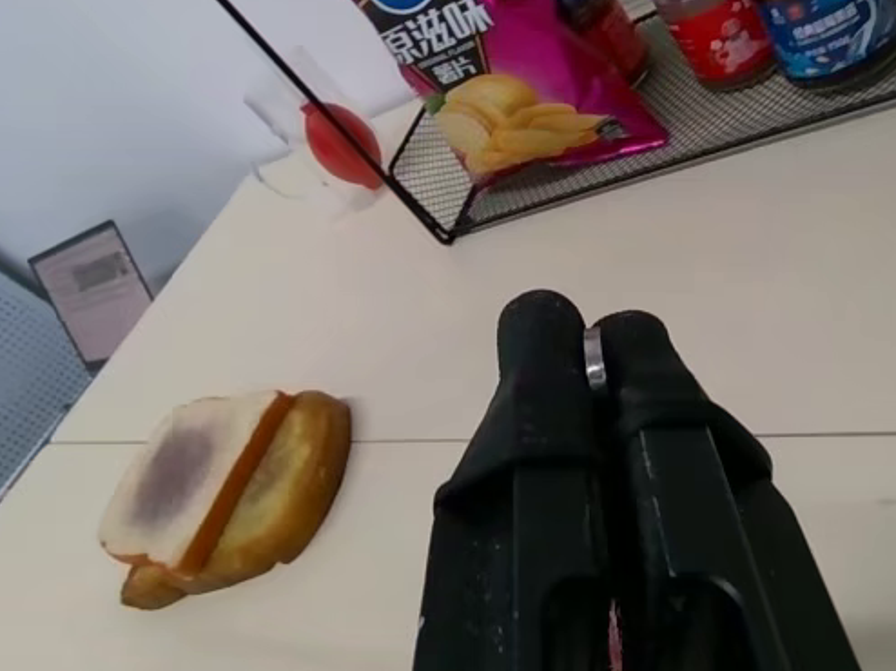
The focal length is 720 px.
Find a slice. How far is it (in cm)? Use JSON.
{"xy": [176, 499], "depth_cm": 38.3}
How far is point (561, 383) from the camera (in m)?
0.08
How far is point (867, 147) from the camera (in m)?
0.30
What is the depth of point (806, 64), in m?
0.33
